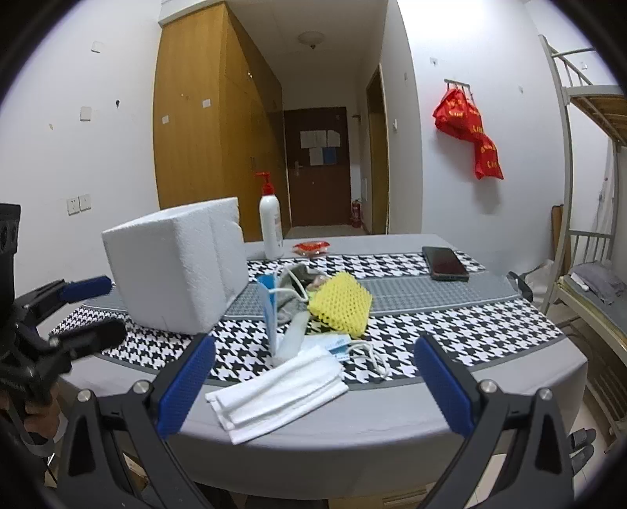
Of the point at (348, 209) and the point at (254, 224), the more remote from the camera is the point at (348, 209).
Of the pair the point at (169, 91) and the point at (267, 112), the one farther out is the point at (267, 112).
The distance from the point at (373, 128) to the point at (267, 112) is 1.31m.
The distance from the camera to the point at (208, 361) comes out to 0.09m.
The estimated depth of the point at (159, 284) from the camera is 0.27m.
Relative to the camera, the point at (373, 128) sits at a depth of 2.51m.
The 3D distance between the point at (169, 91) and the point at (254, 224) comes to 1.44m.
